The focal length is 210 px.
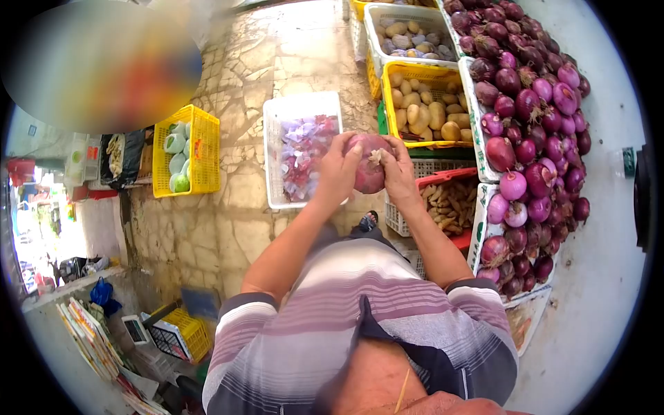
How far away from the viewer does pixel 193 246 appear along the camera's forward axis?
59.01 inches

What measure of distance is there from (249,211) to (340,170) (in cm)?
120.3

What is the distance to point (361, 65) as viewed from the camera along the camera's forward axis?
1289 millimetres

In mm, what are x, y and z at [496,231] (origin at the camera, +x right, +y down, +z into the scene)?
(568, 105, 539)

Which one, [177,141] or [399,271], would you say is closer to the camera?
[399,271]

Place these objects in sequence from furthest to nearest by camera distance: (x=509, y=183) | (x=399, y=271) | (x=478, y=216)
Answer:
(x=478, y=216)
(x=509, y=183)
(x=399, y=271)

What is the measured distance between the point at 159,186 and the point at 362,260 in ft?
4.78

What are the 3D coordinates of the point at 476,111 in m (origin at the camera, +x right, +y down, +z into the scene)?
(0.476, -0.282, 0.507)

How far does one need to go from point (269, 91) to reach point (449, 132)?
1215 mm

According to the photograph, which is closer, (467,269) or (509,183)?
(467,269)

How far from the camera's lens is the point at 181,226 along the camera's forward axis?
1.50 meters

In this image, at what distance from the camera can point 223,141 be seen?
4.634 ft

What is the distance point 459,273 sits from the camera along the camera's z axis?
356 mm

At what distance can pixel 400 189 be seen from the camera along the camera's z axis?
361mm

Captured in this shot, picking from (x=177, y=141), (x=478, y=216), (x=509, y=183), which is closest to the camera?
(x=509, y=183)

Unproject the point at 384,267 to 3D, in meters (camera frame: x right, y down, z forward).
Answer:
(0.099, 0.116, 0.341)

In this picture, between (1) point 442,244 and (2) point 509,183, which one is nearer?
(1) point 442,244

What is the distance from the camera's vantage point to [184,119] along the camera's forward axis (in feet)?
4.05

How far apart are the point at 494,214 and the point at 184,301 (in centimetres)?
230.1

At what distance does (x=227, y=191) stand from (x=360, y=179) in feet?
4.22

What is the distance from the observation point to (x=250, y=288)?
0.35 meters

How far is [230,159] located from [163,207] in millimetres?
823

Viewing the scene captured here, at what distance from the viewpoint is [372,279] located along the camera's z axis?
0.952ft
